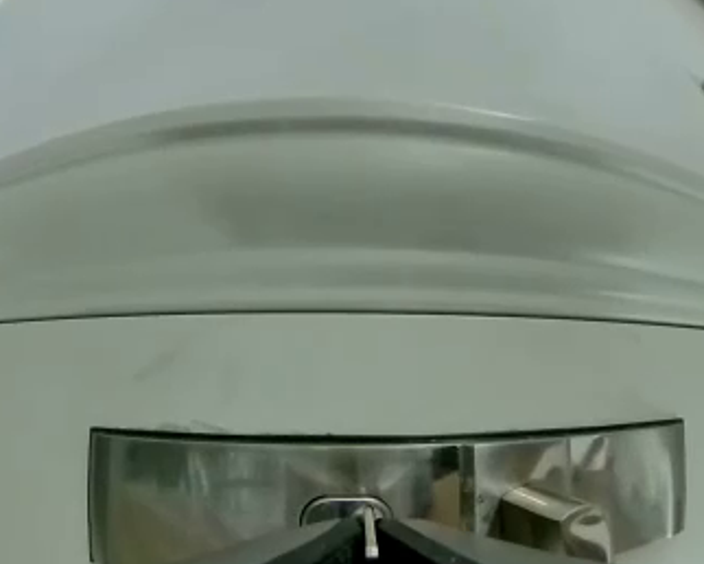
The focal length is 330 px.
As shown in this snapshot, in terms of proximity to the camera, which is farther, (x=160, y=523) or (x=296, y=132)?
(x=296, y=132)

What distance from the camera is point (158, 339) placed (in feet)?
0.482

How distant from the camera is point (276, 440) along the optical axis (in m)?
0.126

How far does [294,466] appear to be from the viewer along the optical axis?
0.394 ft

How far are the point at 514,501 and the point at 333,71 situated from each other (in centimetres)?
24.9

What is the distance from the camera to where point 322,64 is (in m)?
0.204

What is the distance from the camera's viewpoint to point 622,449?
124 millimetres

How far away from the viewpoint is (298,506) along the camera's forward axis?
0.114 m

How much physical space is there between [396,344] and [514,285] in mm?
70

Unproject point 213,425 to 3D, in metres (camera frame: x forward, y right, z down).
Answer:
(0.129, -0.062, 0.060)

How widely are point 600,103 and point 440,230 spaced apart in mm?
195

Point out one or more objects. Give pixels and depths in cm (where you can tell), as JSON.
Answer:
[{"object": "thin metal key", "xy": [368, 545]}, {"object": "keyhole", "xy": [339, 510]}, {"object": "steel lock plate", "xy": [191, 495], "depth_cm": 11.5}]

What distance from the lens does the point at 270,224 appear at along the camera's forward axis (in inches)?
6.36

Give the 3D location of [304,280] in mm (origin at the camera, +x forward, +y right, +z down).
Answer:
(157, -22, -1)

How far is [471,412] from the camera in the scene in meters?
0.134

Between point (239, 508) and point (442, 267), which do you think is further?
point (442, 267)

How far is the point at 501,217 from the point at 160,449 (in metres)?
0.199

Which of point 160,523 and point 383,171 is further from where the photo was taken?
point 383,171
